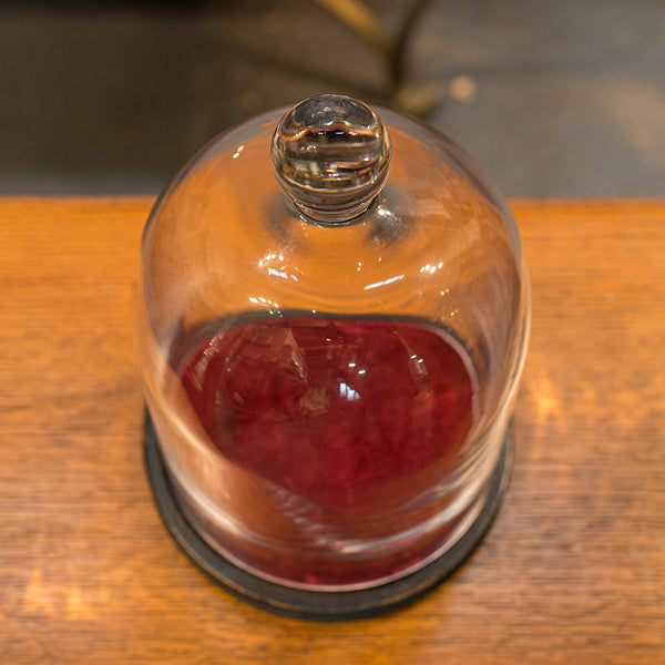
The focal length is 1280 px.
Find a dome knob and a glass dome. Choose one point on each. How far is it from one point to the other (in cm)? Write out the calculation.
Dome knob: pixel (330, 157), depth ≈ 44.2 cm
Glass dome: pixel (333, 341), depth ≈ 48.0 cm
Offset in the image plane ≈ 6.4 cm
Depth offset = 48.0 - 44.2 = 3.8 cm
Straight-line distance = √(offset in the image plane² + depth offset²) = √(6.4² + 3.8²) = 7.4 cm
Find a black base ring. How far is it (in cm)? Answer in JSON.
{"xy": [318, 599], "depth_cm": 52.3}
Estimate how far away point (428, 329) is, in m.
0.498
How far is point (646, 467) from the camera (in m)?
0.560
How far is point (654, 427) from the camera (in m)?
0.570
